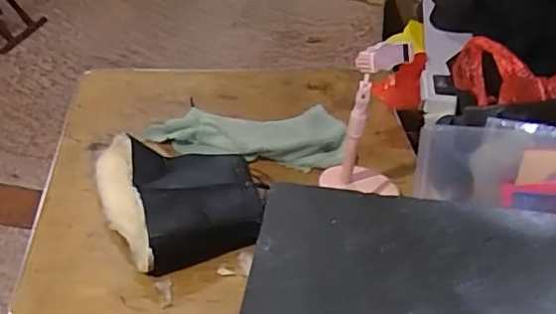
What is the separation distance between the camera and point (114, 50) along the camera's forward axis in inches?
92.89

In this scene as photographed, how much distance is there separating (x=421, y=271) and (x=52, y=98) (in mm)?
1870

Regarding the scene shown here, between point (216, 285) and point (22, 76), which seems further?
point (22, 76)

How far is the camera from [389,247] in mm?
491

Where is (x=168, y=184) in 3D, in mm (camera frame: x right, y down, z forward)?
(-155, 39, 821)

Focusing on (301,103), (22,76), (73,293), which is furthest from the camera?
(22,76)

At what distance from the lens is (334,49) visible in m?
2.445

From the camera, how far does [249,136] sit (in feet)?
3.182

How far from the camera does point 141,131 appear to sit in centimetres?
100.1

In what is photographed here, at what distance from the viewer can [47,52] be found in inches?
91.52

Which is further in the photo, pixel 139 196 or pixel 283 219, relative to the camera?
pixel 139 196

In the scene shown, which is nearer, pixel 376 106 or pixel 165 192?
pixel 165 192

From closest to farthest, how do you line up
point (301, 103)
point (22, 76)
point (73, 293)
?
1. point (73, 293)
2. point (301, 103)
3. point (22, 76)

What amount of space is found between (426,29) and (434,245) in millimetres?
813

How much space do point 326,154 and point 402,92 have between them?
0.214 m

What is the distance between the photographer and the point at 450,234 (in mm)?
505

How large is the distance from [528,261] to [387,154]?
0.508 m

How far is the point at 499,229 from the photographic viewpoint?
0.515 m

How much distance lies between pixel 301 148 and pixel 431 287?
51.3 cm

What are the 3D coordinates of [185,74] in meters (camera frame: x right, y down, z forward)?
(-0.188, -0.168, 1.173)

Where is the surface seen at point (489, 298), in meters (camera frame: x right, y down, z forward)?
(0.166, 0.111, 0.453)

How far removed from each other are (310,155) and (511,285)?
52.4 centimetres

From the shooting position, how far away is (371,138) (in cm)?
104.4
